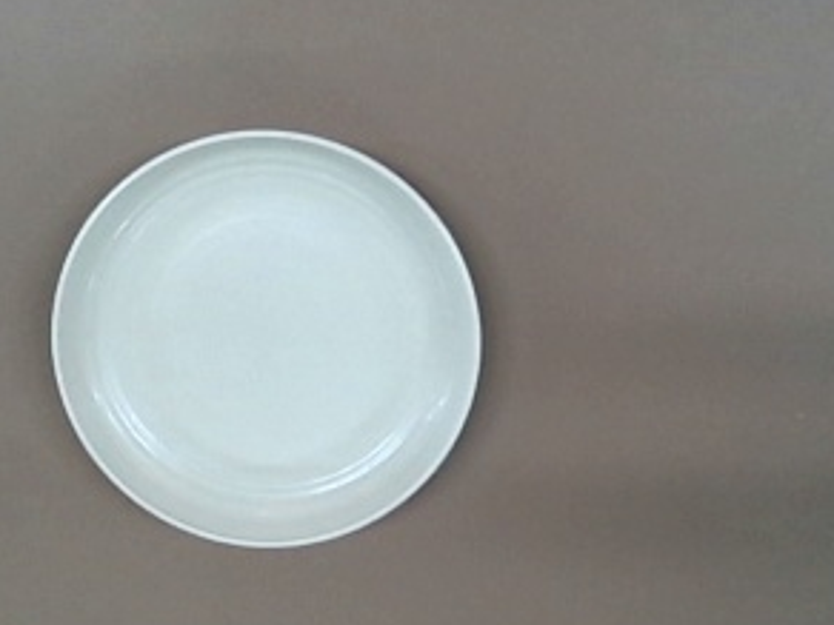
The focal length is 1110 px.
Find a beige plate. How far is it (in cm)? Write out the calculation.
Location: (267, 341)
Endpoints: (49, 339), (484, 339)
Size in the image = 484 - 49 = 435 px
Physical size: about 20.2 cm
Distance = focal length * physical size / size in the image = 1110 * 20.2 / 435 = 51.5 cm
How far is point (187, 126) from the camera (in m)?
0.515
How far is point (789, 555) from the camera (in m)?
0.554
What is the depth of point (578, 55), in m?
0.504
